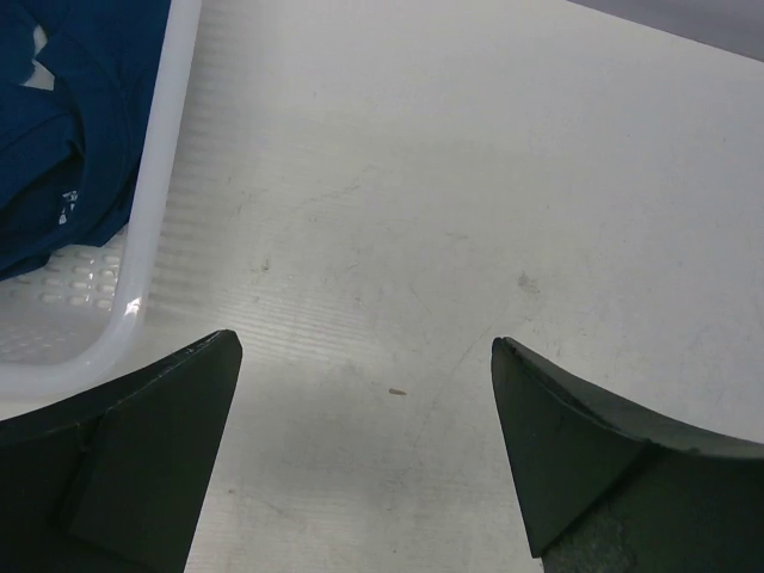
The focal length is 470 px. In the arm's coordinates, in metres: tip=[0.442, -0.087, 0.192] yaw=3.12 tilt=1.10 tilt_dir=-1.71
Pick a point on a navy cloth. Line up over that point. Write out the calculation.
Navy cloth: pixel (73, 124)
Going straight down, the gripper lands at: (320, 368)
Gap right in the image ~ -0.146 m
Gap up in the image ~ 0.129 m
Image right, in the arm's axes = (cos(yaw), sin(yaw)) = (cos(3.12), sin(3.12)) = (-1.000, 0.022)
Image up, in the arm's axes = (-sin(yaw), cos(yaw)) = (-0.022, -1.000)
Move = gap right * image right + gap up * image up = -0.146 * (-1.000, 0.022) + 0.129 * (-0.022, -1.000) = (0.143, -0.132) m
Target = tip + move = (0.442, -0.087) + (0.143, -0.132) = (0.585, -0.219) m
Distance to move = sqrt(0.143**2 + (-0.132)**2) = 0.195 m
Already lined up (within 0.02 m)? 0.195 >= 0.02, so no
